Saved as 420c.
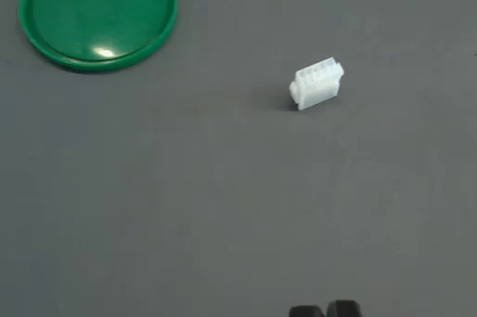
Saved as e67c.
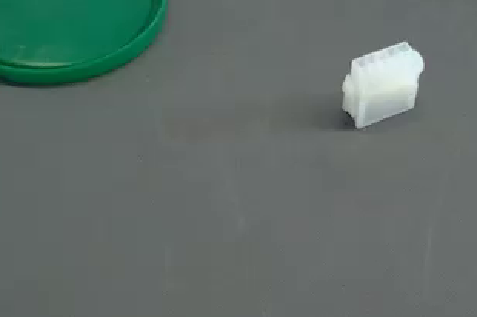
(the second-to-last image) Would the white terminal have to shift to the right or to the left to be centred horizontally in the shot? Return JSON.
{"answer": "left"}
